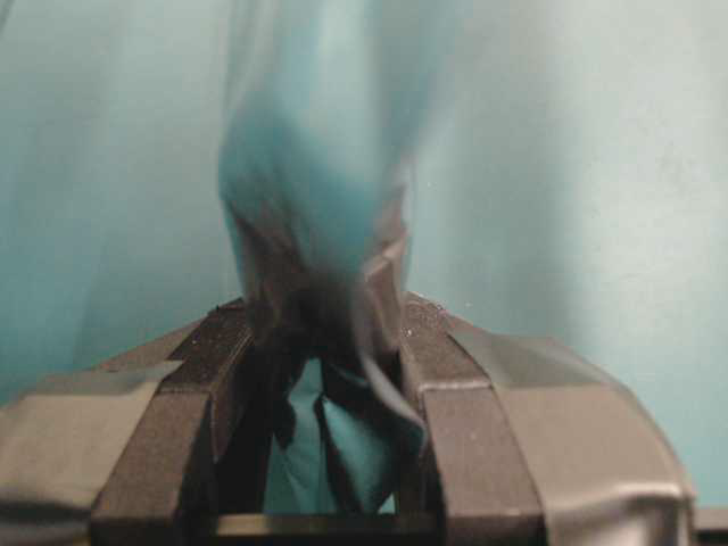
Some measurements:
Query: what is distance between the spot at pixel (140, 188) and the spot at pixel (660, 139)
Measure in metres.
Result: My estimate is 0.143 metres.
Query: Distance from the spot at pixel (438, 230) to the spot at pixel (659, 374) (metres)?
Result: Around 0.063 metres, point to point.
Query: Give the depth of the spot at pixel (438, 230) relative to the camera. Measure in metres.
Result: It's roughly 0.188 metres from the lens.
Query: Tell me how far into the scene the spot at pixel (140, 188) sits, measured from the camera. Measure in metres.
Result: Around 0.198 metres.
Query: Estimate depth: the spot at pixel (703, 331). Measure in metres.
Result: Looks like 0.173 metres.
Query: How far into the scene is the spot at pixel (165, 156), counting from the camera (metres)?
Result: Looks like 0.202 metres.
